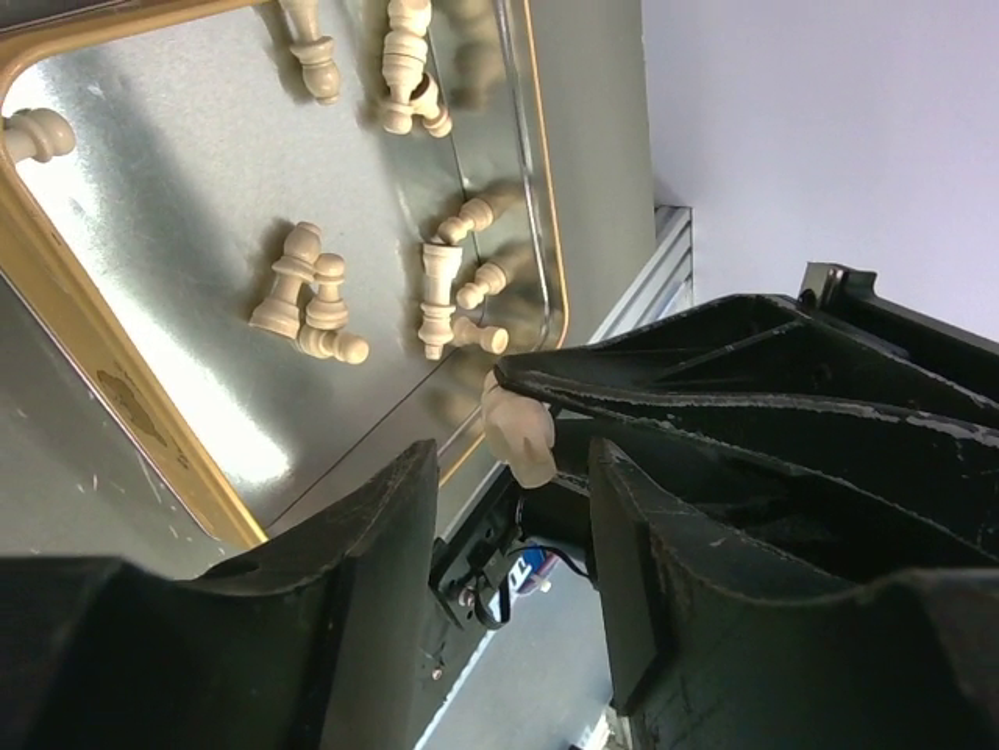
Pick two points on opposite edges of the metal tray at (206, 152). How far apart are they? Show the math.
Physical span ≈ 19.9 cm
Edge pixels: (25, 298), (552, 219)
Apparent span = sqrt((552 - 25)^2 + (298 - 219)^2) = 533 px
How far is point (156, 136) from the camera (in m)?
0.18
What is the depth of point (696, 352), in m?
0.17
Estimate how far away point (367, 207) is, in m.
0.26
